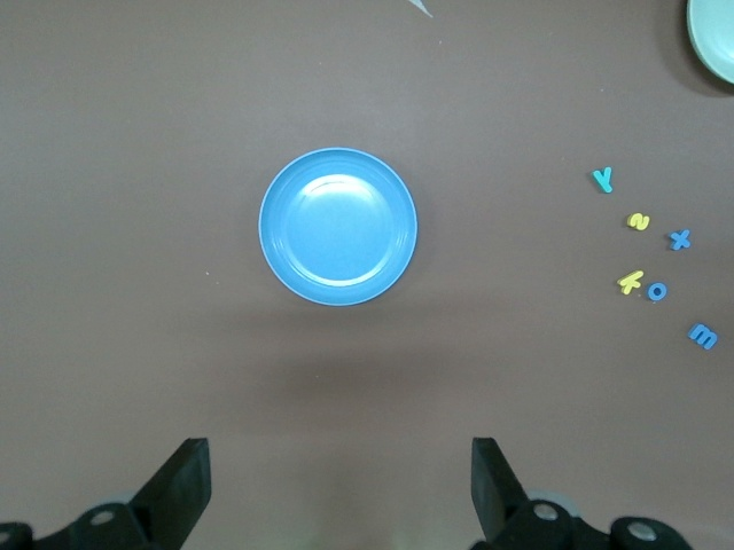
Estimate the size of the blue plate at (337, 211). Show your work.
Real size ≈ 19.7 cm
Opposite edges: (338, 148), (338, 305)
Apparent size = 305 - 148 = 157 px
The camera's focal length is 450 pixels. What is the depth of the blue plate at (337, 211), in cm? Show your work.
Distance from the camera = focal length · real size / apparent size = 450 · 19.7 / 157 = 56.5 cm
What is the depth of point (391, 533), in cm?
65.7
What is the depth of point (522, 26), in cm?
54.6
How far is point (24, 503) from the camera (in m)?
0.634
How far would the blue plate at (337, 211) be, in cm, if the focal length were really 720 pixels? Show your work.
Distance from the camera = focal length · real size / apparent size = 720 · 19.7 / 157 = 90.3 cm
